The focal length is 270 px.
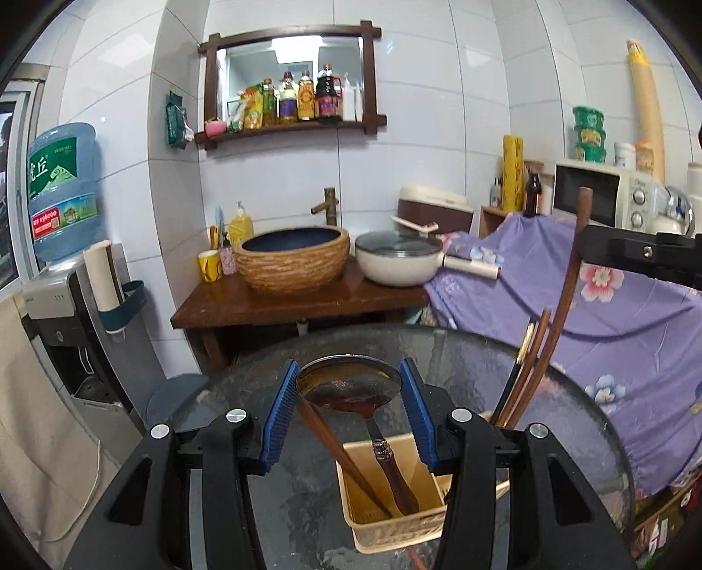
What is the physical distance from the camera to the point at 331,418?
0.390 m

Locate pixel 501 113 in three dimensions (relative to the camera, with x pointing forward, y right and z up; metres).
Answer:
(0.971, 0.765, 0.920)

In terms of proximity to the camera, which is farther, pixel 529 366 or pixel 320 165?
pixel 320 165

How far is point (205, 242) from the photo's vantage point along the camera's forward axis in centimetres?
100.0

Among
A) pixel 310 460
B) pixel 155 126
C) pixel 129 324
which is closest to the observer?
pixel 310 460

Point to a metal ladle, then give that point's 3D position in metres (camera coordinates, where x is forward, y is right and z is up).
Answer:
(349, 382), at (0.114, 0.000, -0.038)

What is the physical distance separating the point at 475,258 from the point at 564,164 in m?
0.583

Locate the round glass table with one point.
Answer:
(505, 373)

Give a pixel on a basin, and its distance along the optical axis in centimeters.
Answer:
(292, 259), 71.0 centimeters

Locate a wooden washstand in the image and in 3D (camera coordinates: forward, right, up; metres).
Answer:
[299, 303], at (0.750, -0.145, -0.023)

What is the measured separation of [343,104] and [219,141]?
0.524 meters

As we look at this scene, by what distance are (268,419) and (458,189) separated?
129.3 cm

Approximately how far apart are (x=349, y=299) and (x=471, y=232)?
2.716ft

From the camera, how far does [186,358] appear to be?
820 millimetres

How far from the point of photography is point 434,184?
1.104 meters

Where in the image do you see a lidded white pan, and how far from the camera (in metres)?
(395,259), 0.741 metres

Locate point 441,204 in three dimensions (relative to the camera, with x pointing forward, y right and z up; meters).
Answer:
(0.902, 0.331, 0.330)

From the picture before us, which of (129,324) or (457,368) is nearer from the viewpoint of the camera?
(457,368)

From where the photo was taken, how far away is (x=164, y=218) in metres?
0.679

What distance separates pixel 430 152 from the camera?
3.406ft

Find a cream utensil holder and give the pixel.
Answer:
[395,504]

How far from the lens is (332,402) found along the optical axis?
11.3 cm

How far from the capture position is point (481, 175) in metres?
1.107
